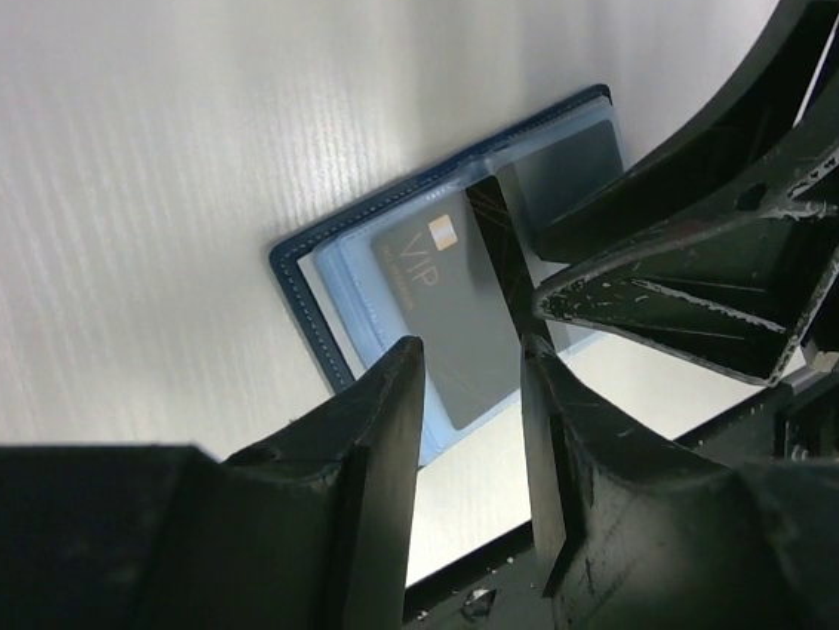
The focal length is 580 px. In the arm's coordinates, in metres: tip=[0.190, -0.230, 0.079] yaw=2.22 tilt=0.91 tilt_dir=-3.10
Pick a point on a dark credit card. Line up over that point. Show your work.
Dark credit card: pixel (435, 263)
Going straight down, the gripper lands at: (362, 305)
Gap right in the picture ≈ 0.028 m
Gap up in the picture ≈ 0.012 m
Picture right, in the arm's axes = (cos(yaw), sin(yaw)) = (cos(2.22), sin(2.22)) = (-0.605, 0.797)
Picture up, in the arm's axes = (-sin(yaw), cos(yaw)) = (-0.797, -0.605)
Move = gap right · picture right + gap up · picture up = 0.028 · (-0.605, 0.797) + 0.012 · (-0.797, -0.605) = (-0.027, 0.015) m
New position = tip + move = (0.190, -0.230) + (-0.027, 0.015) = (0.163, -0.215) m
Length of the move = √((-0.027)² + 0.015²) = 0.031 m
Lined up to begin with (within 0.02 m)? 0.031 ≥ 0.02, so no
